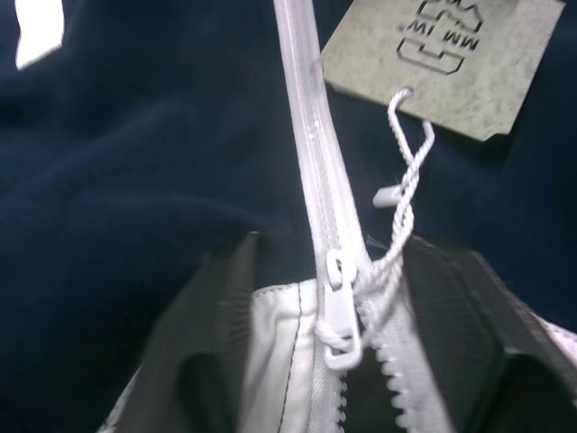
Give the depth of the spot at (500, 97) relative to the camera. In meters, please. Just the number.
0.115
how far away is the spot at (202, 279) from the spot at (425, 33)
In meters, please. Just the number.
0.113
Which is closer: the spot at (425, 33), the spot at (470, 413)?
spot at (470, 413)
Give the depth of the spot at (202, 279) relative to the camera. In meters, please. Just the number.
0.075
In terms of depth, which comes first from the camera: the spot at (215, 236) or the spot at (223, 91)?
spot at (215, 236)
How far are the spot at (500, 97) and the spot at (223, 91) from each other? In meters, please. Just the number.
0.093
